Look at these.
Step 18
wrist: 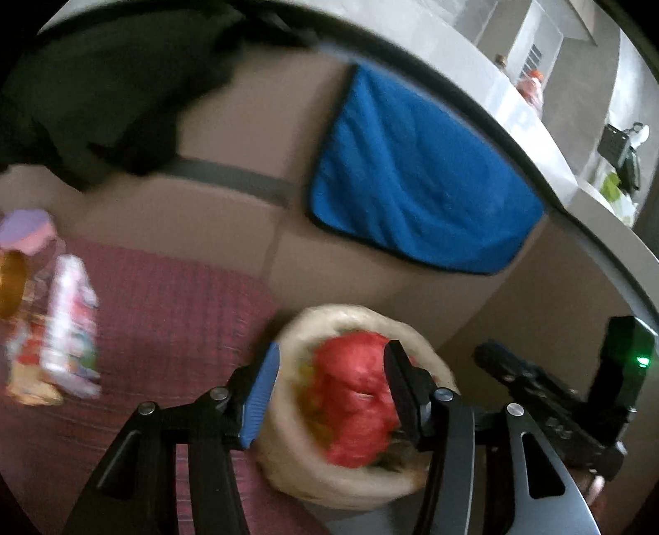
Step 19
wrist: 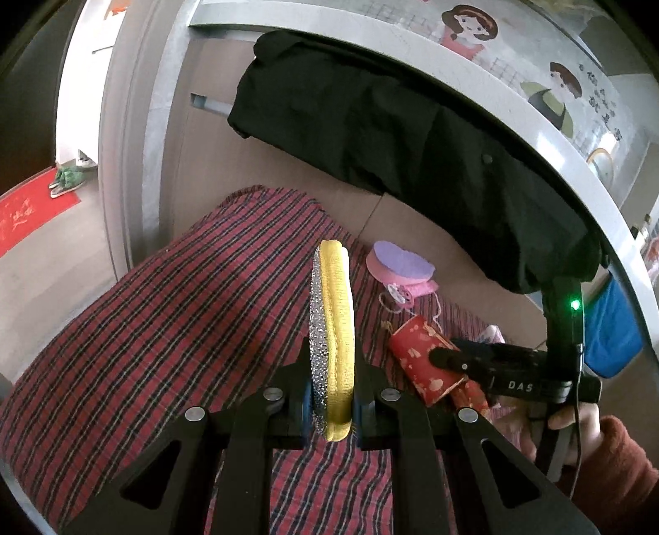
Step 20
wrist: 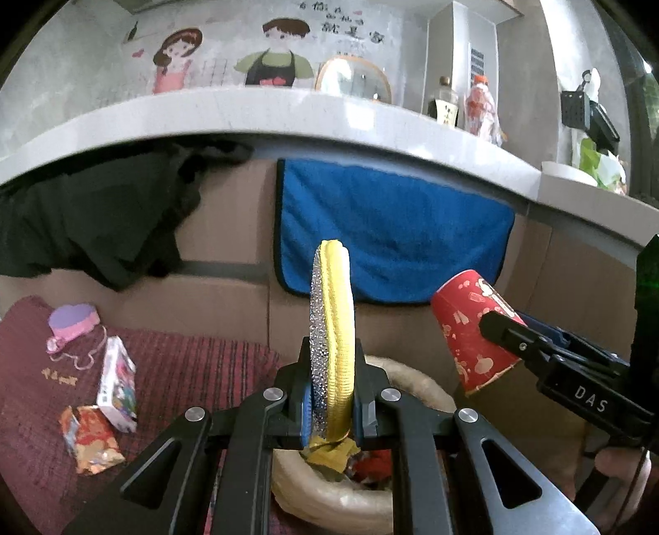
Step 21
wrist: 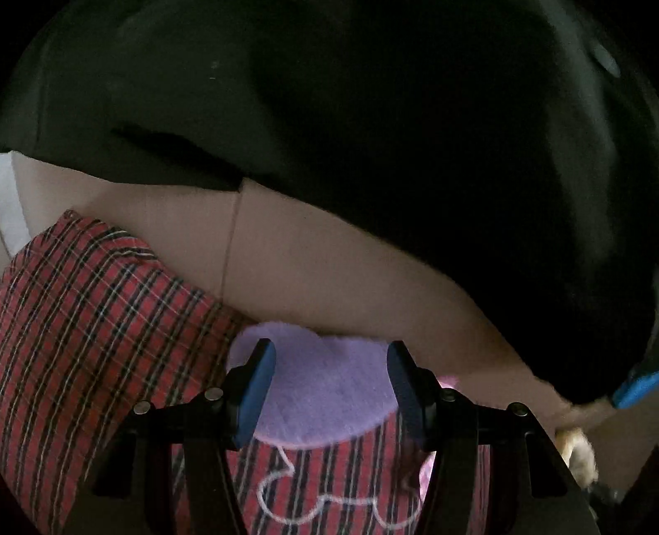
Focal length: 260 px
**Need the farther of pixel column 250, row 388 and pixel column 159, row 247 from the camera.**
Pixel column 159, row 247

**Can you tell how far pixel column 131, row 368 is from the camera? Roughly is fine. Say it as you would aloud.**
Ten centimetres

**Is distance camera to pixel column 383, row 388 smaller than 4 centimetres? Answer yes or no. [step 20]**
No

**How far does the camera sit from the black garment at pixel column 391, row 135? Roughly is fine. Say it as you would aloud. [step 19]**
Thirty centimetres

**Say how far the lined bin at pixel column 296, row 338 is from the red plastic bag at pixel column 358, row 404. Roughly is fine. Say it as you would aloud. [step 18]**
Eleven centimetres

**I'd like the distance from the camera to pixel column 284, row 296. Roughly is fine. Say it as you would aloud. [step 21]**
Twelve centimetres

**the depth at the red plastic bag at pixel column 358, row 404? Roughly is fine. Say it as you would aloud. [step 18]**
Sixteen centimetres

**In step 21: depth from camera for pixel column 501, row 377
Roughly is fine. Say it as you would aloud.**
Thirteen centimetres

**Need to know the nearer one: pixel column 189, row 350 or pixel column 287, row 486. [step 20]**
Pixel column 287, row 486

